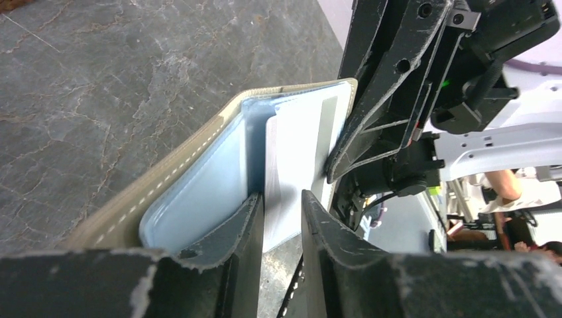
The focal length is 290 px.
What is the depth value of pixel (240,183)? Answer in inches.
approx. 5 inches

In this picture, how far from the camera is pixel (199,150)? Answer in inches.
approx. 4 inches

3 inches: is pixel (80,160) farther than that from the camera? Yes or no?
yes

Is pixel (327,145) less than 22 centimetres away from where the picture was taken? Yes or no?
yes

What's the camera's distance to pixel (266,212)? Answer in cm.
approx. 14 centimetres

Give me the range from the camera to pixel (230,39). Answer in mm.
approx. 362 millimetres

